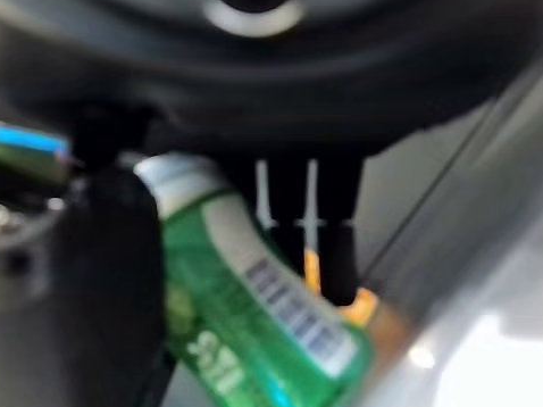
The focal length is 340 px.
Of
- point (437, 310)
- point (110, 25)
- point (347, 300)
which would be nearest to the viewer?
point (110, 25)

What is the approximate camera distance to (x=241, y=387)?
81mm

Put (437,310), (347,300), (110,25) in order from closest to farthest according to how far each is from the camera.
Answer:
(110,25) → (437,310) → (347,300)

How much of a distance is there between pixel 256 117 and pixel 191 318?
50 mm

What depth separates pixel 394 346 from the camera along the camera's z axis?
3.25 inches

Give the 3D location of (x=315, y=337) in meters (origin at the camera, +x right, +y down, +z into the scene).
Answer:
(0.011, 0.034, 0.085)

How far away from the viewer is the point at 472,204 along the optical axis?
12.8cm

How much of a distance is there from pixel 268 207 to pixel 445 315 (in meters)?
0.06

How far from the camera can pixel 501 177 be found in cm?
10.7

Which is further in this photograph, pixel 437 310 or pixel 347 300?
pixel 347 300

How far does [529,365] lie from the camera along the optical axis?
0.230 feet

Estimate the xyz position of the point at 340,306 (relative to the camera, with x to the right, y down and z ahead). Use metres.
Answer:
(0.022, 0.033, 0.108)

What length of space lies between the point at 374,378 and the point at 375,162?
233mm

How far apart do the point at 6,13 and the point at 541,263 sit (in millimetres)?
108

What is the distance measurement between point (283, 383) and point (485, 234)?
0.194 feet

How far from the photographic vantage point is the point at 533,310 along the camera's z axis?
0.07 meters

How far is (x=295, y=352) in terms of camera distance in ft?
0.27

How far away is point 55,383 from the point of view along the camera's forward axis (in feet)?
0.20

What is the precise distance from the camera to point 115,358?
6.5cm

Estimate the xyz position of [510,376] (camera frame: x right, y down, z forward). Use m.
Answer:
(0.053, 0.038, 0.072)

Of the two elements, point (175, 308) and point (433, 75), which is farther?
point (175, 308)

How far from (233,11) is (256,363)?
0.07 metres
